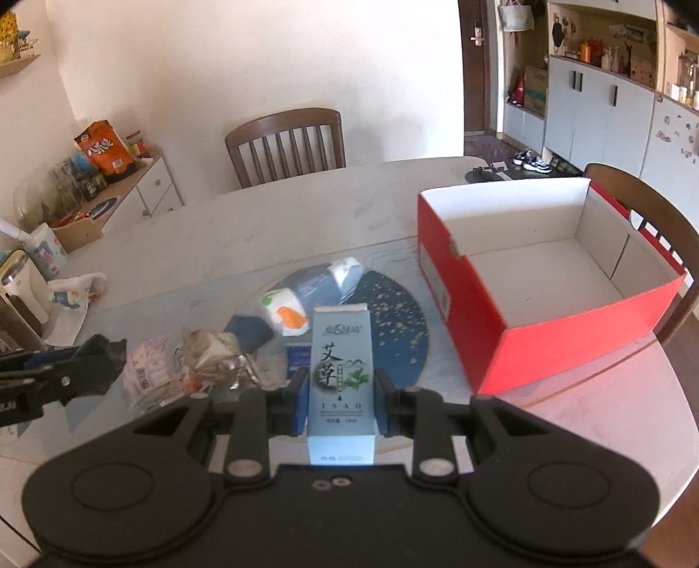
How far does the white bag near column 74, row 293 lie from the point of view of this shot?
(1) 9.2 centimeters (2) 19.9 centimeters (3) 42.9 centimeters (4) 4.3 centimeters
3

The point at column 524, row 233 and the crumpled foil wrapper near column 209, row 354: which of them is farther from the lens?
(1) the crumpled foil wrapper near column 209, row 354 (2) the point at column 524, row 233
2

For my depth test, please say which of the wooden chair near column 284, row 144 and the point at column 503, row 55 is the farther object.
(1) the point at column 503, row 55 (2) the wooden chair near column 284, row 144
1

